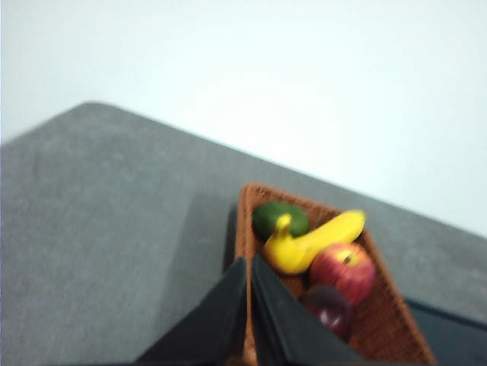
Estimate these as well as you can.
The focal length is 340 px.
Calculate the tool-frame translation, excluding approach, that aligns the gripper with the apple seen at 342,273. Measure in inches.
3.9 in right; 5.9 in down
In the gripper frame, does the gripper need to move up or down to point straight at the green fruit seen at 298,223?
Down
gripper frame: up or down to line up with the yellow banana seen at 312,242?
Down
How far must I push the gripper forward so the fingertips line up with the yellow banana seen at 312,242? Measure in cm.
27.1 cm
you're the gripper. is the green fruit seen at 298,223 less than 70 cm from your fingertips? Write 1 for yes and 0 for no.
1
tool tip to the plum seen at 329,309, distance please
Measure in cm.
22.2 cm
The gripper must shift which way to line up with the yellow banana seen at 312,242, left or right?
Right
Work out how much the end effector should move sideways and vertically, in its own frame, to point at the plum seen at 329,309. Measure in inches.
2.8 in right; 5.8 in down
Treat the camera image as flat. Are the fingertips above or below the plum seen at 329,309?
Above
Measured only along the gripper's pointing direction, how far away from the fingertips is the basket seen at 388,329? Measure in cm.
18.2 cm
